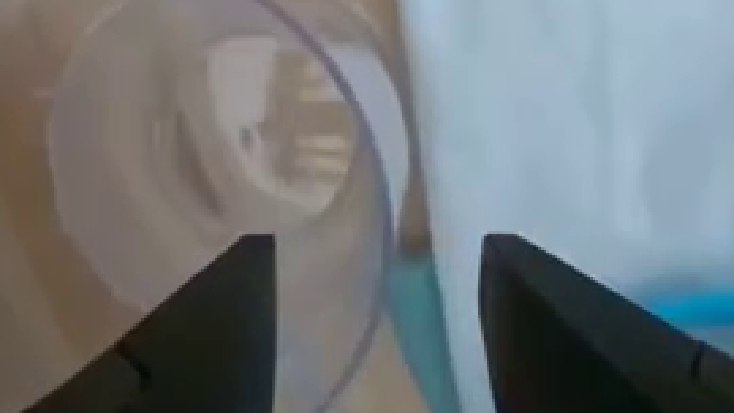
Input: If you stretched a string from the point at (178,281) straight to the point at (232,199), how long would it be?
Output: Approximately 2.3 centimetres.
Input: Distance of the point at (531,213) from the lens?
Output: Approximately 17.7 centimetres.
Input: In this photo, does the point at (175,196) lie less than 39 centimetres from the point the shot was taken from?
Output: Yes.
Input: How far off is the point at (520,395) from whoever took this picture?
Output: Approximately 9.6 centimetres.
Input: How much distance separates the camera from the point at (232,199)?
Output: Approximately 19.4 centimetres.
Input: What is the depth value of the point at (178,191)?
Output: Approximately 19.6 centimetres.
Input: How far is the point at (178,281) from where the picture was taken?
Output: Approximately 19.9 centimetres.
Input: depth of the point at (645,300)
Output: Approximately 17.4 centimetres.
